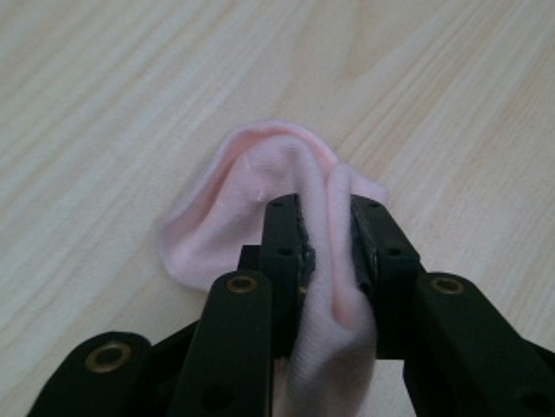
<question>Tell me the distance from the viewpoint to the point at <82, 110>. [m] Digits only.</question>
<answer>0.131</answer>
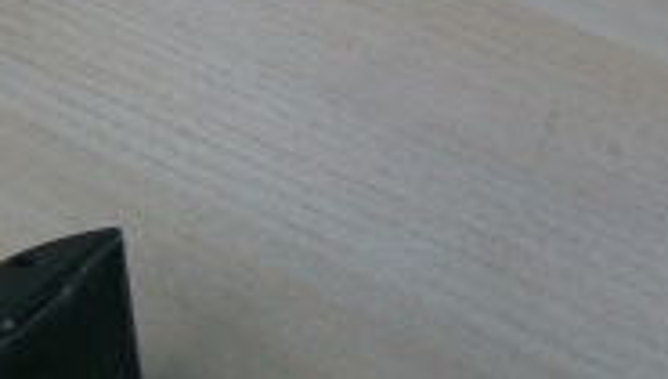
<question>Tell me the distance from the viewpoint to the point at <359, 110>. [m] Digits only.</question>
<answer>0.118</answer>
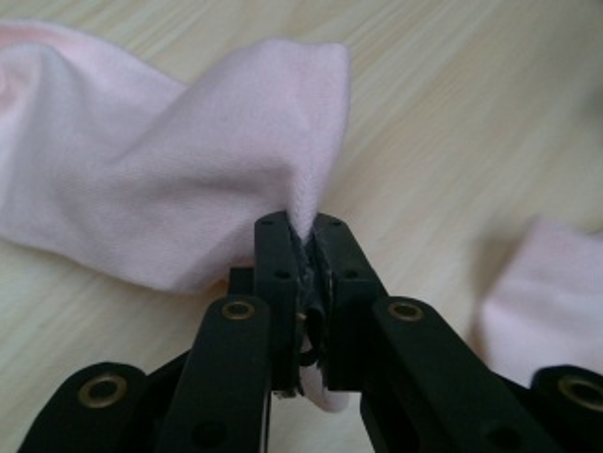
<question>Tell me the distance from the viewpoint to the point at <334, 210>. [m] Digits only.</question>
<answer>0.159</answer>
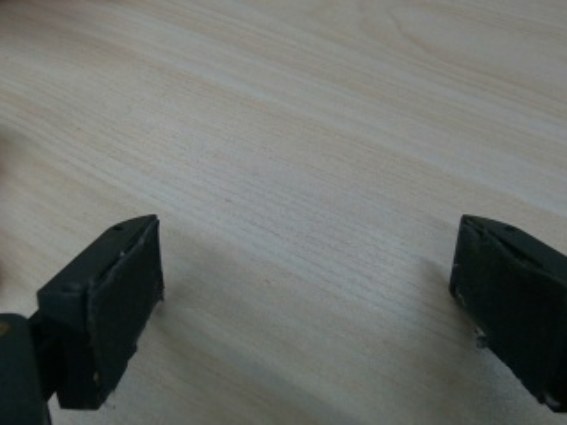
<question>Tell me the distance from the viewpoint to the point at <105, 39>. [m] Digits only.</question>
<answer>0.156</answer>
